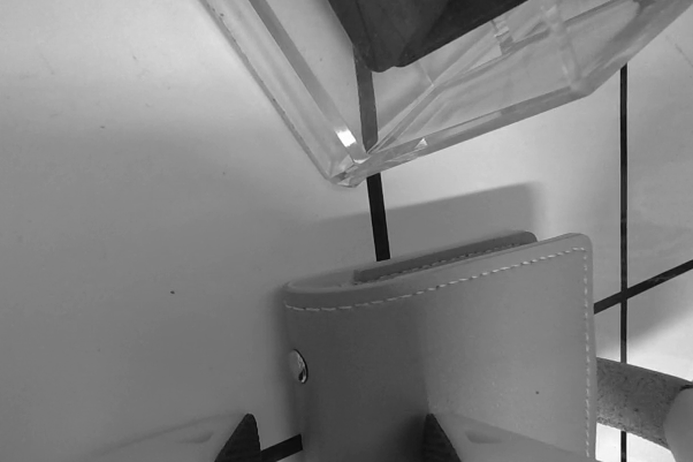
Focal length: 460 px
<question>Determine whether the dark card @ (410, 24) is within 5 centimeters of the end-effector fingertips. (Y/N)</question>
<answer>N.</answer>
